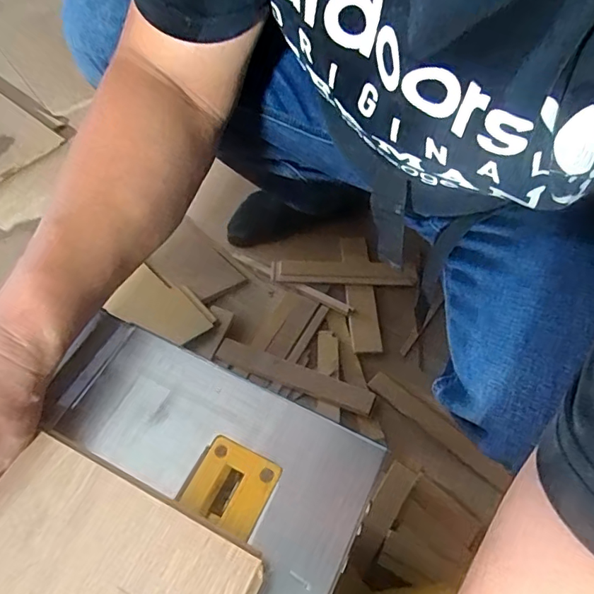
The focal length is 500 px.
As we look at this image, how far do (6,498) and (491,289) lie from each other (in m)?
0.32

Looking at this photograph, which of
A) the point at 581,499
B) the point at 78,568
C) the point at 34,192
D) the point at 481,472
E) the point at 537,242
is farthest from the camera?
the point at 34,192

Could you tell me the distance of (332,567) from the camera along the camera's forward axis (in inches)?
11.43

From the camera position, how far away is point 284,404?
34.1 cm

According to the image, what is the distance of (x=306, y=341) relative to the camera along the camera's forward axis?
26.25 inches

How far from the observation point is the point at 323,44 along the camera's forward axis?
0.29 metres

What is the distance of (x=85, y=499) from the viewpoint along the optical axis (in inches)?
11.23

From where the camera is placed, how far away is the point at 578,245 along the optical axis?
1.005ft

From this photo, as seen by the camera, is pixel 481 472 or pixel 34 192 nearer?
pixel 481 472

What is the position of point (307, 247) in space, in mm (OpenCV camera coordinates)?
(16, -77, 769)

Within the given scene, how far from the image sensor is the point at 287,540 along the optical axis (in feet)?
0.98

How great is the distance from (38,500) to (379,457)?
205mm

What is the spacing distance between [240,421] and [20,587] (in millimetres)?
148

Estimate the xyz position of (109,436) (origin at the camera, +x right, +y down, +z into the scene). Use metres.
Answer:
(-0.124, 0.093, 0.331)

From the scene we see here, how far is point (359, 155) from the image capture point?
0.45 meters

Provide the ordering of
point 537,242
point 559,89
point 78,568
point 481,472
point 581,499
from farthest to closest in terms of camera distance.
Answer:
point 481,472 > point 537,242 > point 78,568 > point 559,89 > point 581,499

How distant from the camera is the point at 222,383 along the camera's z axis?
0.35 m

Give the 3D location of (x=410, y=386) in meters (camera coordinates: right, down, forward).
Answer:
(0.149, 0.117, 0.655)

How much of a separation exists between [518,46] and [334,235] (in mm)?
577

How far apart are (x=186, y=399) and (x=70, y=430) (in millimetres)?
78

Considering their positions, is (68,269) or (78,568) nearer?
(78,568)

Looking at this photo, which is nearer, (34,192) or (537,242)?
(537,242)

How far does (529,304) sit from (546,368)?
4.6 cm
